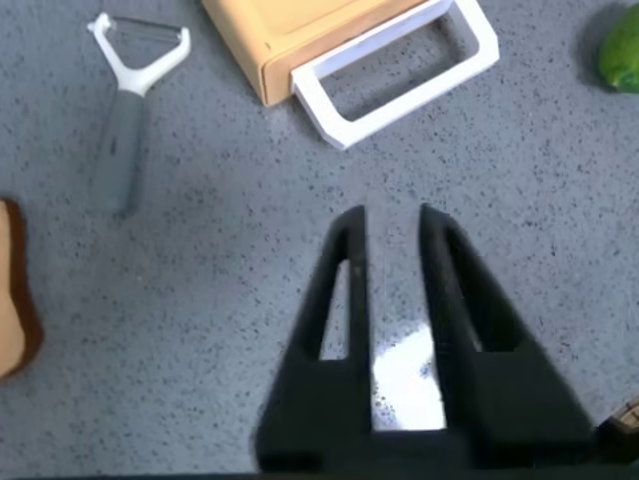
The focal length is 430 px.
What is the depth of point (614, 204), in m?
0.365
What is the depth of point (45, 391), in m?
0.286
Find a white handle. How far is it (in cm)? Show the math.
Pixel: (342, 132)
Opposite edges: (375, 28), (419, 106)
Apparent size = √((419 - 375)² + (106 - 28)²) = 90 px
Actual size ≈ 5.9 cm
Depth = focal length × actual size / apparent size = 430 × 5.9 / 90 = 28.2 cm
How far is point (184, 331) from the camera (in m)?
0.303
